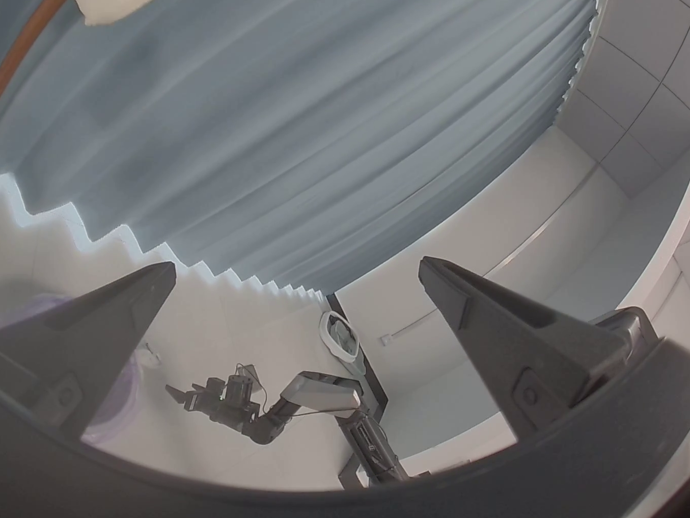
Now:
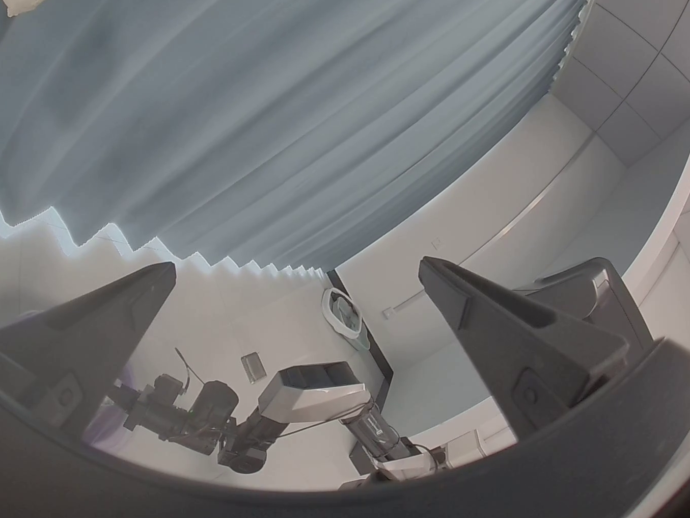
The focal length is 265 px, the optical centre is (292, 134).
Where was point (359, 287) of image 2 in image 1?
[357, 313]
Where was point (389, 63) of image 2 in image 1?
[395, 92]
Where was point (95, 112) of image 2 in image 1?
[132, 116]
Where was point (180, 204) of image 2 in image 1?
[193, 212]
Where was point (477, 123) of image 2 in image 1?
[480, 152]
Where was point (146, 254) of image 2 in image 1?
[153, 257]
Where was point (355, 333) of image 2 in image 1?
[352, 357]
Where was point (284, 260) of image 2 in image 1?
[286, 278]
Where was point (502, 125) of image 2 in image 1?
[506, 155]
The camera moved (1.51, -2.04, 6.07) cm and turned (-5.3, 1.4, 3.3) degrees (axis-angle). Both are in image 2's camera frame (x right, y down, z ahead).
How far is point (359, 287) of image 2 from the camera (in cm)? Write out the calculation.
Same point in image 1: (357, 313)
Lens distortion: too large to triangulate
Depth by eye ≈ 213.9 cm
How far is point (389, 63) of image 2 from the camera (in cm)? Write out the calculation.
Same point in image 1: (395, 92)
Lens distortion: small
With the camera's turn undone = (395, 92) rotated by (5.3, -1.4, -3.3) degrees = (386, 61)
Disparity in x = 386 - 389 = -3 px, too small to triangulate
Depth by eye ≈ 67.5 cm
